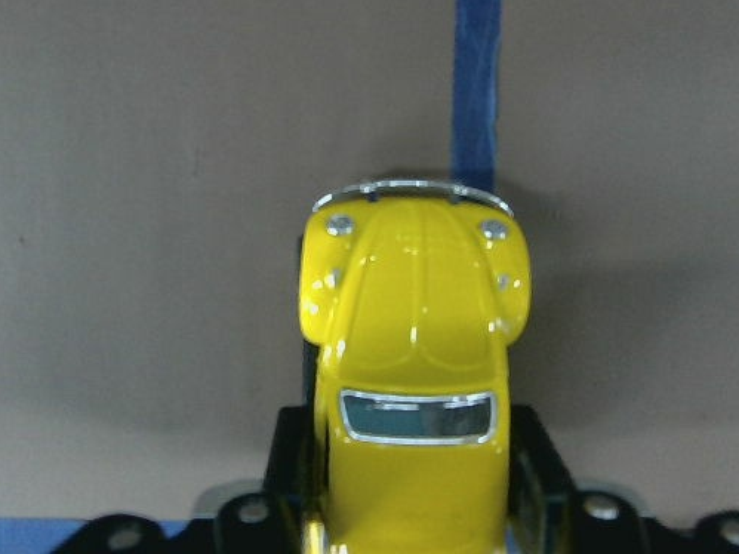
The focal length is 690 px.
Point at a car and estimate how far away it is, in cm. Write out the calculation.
Location: (415, 279)
Endpoints: (314, 366), (507, 366)
Apparent size = 507 − 314 = 193 px
Physical size ≈ 3.6 cm
Distance = focal length × physical size / apparent size = 690 × 3.6 / 193 = 12.9 cm
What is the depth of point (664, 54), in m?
0.153
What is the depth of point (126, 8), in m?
0.150
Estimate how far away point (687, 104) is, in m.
0.155
